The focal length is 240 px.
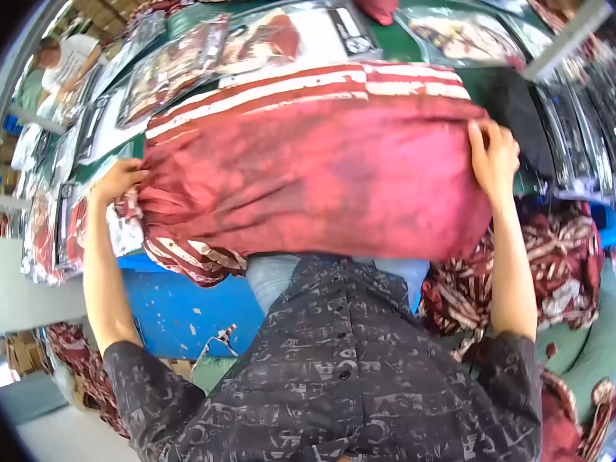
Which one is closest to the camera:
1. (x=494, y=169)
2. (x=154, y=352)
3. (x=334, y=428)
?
(x=334, y=428)

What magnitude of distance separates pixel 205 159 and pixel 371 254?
1.064 ft

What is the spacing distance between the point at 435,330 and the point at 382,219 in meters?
1.088

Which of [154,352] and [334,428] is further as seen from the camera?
[154,352]

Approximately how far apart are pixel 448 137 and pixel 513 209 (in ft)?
0.498

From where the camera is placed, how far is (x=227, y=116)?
1.285 feet

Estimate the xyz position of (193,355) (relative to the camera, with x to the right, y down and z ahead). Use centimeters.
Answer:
(-76.0, 79.3, 125.9)

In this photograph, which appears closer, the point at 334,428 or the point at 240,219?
the point at 334,428

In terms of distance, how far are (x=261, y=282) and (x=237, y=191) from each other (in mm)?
322

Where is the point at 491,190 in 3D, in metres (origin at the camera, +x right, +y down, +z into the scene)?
(0.270, -0.063, 0.272)

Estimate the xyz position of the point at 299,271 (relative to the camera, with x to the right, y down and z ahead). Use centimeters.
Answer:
(-2.1, 9.9, 57.9)

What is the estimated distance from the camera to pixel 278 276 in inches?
23.20

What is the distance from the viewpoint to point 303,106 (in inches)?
13.22

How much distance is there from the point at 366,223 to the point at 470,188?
0.193 metres

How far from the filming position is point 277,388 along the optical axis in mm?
210

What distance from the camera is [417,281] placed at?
1.763 ft

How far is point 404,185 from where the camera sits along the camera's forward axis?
0.327 meters

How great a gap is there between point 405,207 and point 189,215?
37.1cm

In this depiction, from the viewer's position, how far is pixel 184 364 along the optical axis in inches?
43.67

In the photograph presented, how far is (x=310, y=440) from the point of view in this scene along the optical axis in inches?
5.43

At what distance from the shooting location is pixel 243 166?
0.347 metres

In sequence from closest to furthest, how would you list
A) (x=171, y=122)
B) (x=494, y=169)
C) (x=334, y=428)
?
(x=334, y=428) < (x=494, y=169) < (x=171, y=122)
